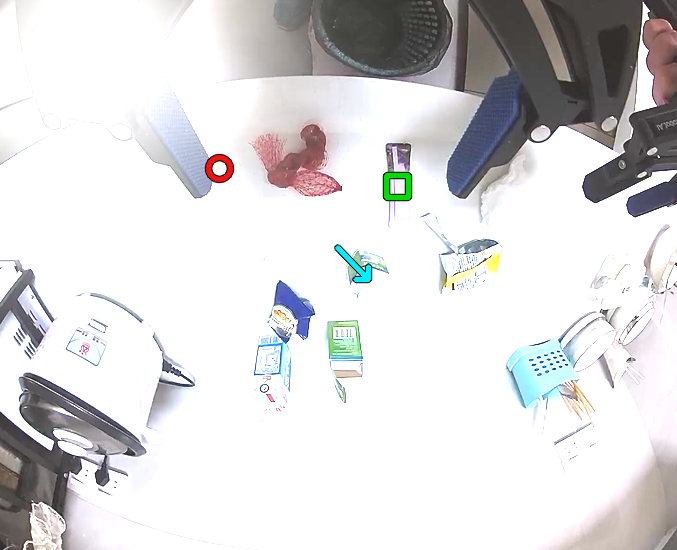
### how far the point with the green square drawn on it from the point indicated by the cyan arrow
10.9 centimetres

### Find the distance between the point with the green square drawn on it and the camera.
30.8 centimetres

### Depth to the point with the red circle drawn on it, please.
27.9 centimetres

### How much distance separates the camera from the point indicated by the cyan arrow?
32.1 centimetres

